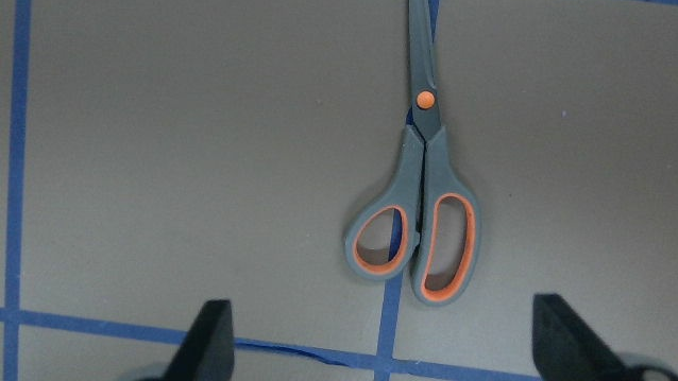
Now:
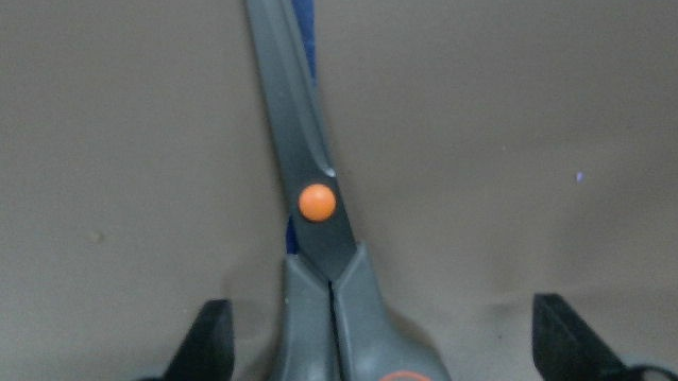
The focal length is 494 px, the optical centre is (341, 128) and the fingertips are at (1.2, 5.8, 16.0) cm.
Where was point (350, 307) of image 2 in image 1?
[433, 155]
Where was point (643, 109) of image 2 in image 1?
[603, 83]
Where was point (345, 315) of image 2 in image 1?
[430, 159]
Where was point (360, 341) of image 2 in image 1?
[435, 173]
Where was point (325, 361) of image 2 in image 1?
[417, 179]
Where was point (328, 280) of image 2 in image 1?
[424, 140]
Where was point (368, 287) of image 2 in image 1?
[443, 147]
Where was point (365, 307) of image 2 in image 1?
[440, 156]
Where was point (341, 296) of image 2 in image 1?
[429, 149]
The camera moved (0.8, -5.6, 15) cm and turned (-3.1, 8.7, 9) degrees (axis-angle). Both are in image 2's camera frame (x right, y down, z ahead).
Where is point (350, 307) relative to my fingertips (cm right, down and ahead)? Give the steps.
Match in image 1: (433, 155)
Lens distortion: small
Without the rotation = (433, 155) rotated by (3.1, -8.7, -9) degrees = (358, 119)
Disparity in y = 119 - 307 = -188 px
Pixels from centre = 119 - 128 = -9 px
Depth = (focal length · move down - pixels from centre · move ahead) / disparity = (494 · (-5.6) - (-9) · 15) / (-188) = (-2766.4 - (-135)) / (-188) = -2631.4 / (-188) = 14.0 cm
Right of the camera = (x - centre x) · depth / focal length = (350 - 341) · 14.0 / 494 = 0.3 cm
Down from the camera = (y - centre y) · depth / focal length = (307 - 128) · 14.0 / 494 = 5.1 cm
From the fingertips = (right, down, depth) - fingertips = (0.3, 5.1, 14.0) - (1.2, 5.8, 16.0) = (-0.9, -0.7, -2.0) cm
Would the fingertips close on that exact spot? yes
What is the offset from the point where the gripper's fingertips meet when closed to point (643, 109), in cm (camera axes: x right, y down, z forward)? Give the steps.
Match in image 1: (603, 83)
Lens distortion: small
Without the rotation = (603, 83) rotated by (3.1, -8.7, -9) degrees = (504, 27)
Disparity in x = 504 - 643 = -139 px
Pixels from centre = 504 - 341 = 163 px
Depth = (focal length · move right - pixels from centre · move ahead) / disparity = (494 · 0.8 - 163 · 15) / (-139) = (395.2 - 2445) / (-139) = -2049.8 / (-139) = 14.7 cm
Right of the camera = (x - centre x) · depth / focal length = (643 - 341) · 14.7 / 494 = 9.0 cm
Down from the camera = (y - centre y) · depth / focal length = (109 - 128) · 14.7 / 494 = -0.6 cm
From the fingertips = (right, down, depth) - fingertips = (9.0, -0.6, 14.7) - (1.2, 5.8, 16.0) = (7.8, -6.4, -1.3) cm
Would the fingertips close on that exact spot? no
